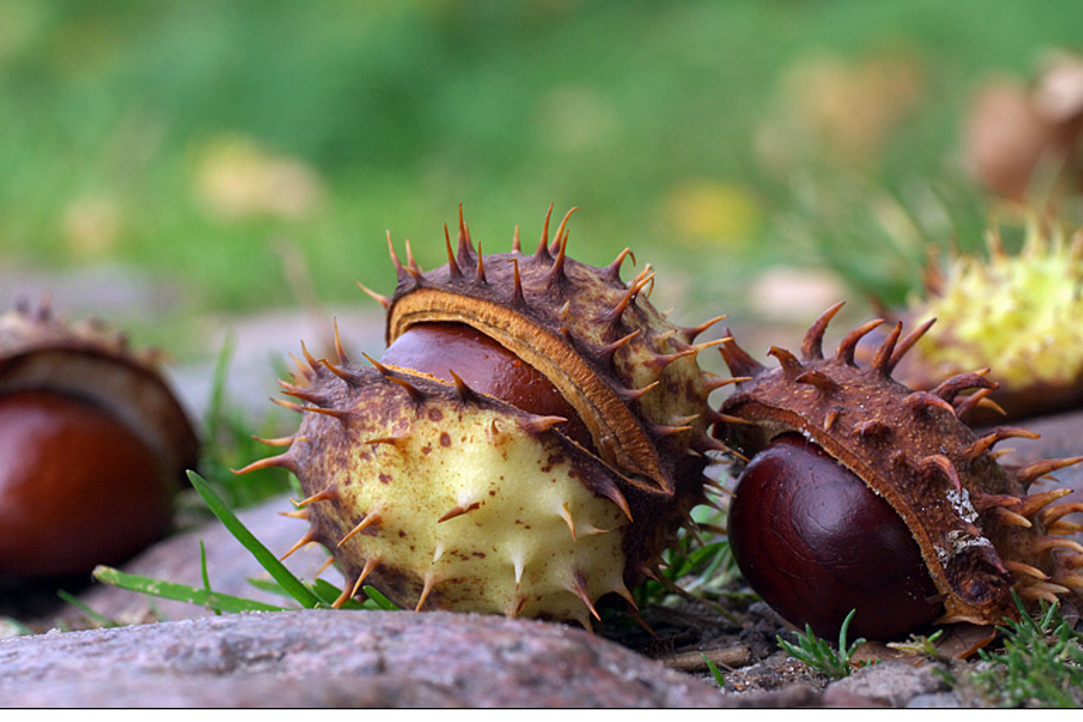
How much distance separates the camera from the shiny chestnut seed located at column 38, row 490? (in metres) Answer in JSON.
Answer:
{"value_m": 0.285}
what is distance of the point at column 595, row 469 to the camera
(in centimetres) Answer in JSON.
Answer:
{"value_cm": 22.3}
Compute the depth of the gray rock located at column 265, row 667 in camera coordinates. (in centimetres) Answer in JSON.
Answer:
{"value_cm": 20.9}
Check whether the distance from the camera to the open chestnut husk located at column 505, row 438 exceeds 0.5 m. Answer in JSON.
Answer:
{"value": false}
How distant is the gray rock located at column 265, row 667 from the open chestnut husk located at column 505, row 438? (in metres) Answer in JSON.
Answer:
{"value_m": 0.037}
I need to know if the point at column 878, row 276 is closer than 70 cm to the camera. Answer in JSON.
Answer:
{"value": true}
